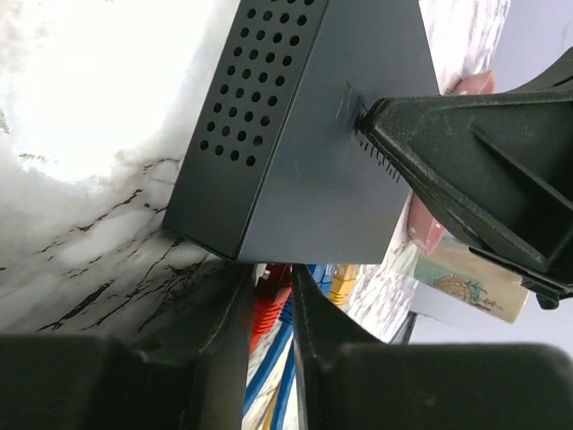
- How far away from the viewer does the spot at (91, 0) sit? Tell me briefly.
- Looks like 7.1 centimeters.
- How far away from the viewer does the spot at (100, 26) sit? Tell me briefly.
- Looks like 7.4 centimeters.
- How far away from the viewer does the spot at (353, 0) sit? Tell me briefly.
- Looks like 10.3 centimeters.
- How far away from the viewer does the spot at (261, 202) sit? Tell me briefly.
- Looks like 9.8 centimeters.
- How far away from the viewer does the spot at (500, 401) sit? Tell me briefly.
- Looks like 3.1 centimeters.
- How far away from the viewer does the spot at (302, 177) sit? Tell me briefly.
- Looks like 11.2 centimeters.
